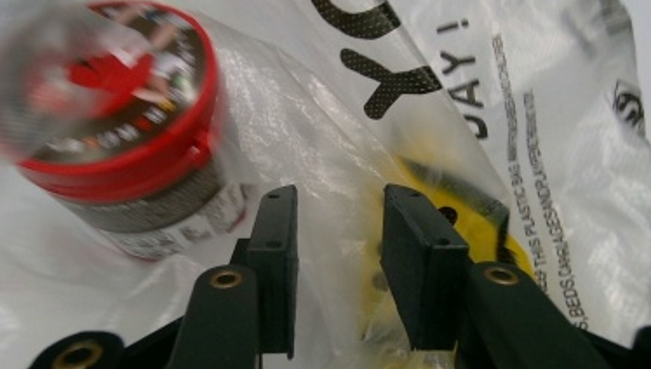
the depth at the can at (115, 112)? Along the camera's viewing axis, the can at (115, 112) is 9.6 cm out.
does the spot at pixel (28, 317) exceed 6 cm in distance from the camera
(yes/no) yes
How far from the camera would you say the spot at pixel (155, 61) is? The distance between the lens and the spot at pixel (155, 61) is 10.3 cm.
